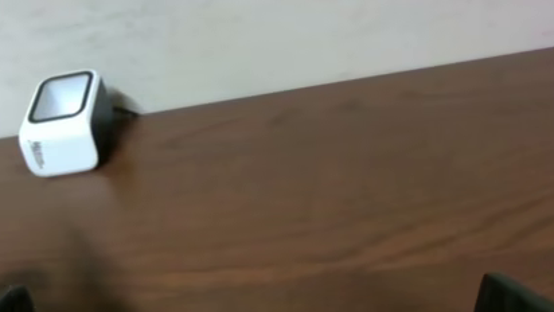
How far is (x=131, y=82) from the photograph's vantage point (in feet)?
1.923

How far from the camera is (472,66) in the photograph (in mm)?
572

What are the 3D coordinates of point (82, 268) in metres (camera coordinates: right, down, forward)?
(-0.164, 0.095, 0.356)

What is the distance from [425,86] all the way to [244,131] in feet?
0.745

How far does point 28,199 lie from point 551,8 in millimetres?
667

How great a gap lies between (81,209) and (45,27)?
0.265 m

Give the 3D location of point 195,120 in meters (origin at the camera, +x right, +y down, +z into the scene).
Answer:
(-0.107, -0.047, 0.567)

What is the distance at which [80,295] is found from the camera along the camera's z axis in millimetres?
329

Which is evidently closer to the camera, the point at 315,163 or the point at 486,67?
the point at 315,163

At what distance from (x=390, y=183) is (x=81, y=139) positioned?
32.7 centimetres

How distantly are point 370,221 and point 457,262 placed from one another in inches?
2.84

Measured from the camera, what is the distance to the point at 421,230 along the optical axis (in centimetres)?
33.7

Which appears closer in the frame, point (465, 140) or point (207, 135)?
point (465, 140)

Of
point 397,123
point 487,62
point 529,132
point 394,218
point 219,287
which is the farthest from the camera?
point 487,62

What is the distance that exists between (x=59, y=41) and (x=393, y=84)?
435 millimetres

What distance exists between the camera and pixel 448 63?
59.2cm

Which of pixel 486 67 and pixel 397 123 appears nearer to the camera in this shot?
pixel 397 123

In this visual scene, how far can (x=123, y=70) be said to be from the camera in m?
0.576

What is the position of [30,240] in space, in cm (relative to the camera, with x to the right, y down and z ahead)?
(-23.6, 8.0, 39.9)

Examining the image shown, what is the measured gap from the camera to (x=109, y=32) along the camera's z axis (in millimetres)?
550

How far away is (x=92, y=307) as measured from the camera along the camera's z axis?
31.8cm

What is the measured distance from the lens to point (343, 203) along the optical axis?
37.7cm

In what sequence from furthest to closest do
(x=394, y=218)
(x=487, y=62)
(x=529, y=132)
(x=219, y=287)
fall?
(x=487, y=62), (x=529, y=132), (x=394, y=218), (x=219, y=287)
